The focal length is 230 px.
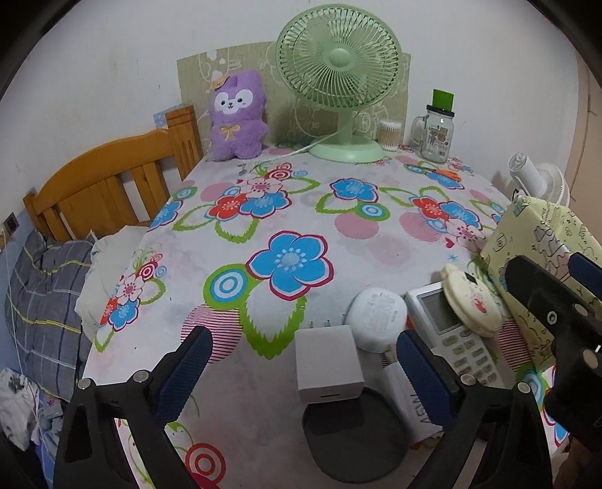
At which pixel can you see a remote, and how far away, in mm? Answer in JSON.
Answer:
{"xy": [447, 331], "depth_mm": 145}

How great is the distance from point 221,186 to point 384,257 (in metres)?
0.29

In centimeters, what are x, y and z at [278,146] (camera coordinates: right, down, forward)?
(-6.1, -28.2, 50.9)

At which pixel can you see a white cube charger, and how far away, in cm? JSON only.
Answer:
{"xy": [329, 363], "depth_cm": 12.8}

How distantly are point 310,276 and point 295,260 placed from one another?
2.6 centimetres

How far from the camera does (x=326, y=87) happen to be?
30.0 centimetres

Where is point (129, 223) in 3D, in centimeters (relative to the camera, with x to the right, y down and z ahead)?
(-59.3, -13.3, 61.6)

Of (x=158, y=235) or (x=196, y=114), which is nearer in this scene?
(x=158, y=235)

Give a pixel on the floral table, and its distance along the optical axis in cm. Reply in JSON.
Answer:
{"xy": [285, 210], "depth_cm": 29.9}

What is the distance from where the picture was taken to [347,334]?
0.14 meters

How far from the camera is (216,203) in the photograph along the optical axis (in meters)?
0.32

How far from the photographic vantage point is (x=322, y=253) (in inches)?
9.33

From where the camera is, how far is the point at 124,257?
0.35 m

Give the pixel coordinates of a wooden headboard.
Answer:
[109, 187]

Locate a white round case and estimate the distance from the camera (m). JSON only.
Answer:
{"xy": [376, 314], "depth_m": 0.163}

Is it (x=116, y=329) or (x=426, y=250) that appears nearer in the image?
(x=116, y=329)

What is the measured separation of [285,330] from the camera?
0.18 metres

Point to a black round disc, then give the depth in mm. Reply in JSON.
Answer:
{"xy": [353, 432], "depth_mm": 102}

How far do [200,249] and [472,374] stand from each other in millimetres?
288

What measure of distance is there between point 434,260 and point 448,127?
1.325 ft

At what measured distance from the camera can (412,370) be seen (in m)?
0.09

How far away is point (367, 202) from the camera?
0.31 metres

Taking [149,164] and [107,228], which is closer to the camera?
[149,164]
